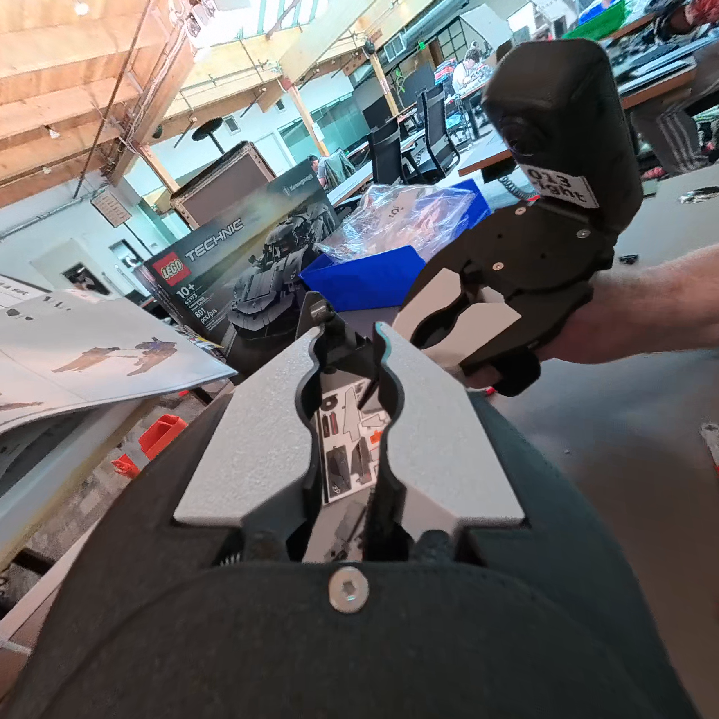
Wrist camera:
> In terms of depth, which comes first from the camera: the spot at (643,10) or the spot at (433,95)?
The spot at (643,10)
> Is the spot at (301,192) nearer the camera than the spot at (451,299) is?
No
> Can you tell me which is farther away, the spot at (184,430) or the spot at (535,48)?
The spot at (535,48)
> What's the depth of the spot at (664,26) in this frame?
138.7 cm
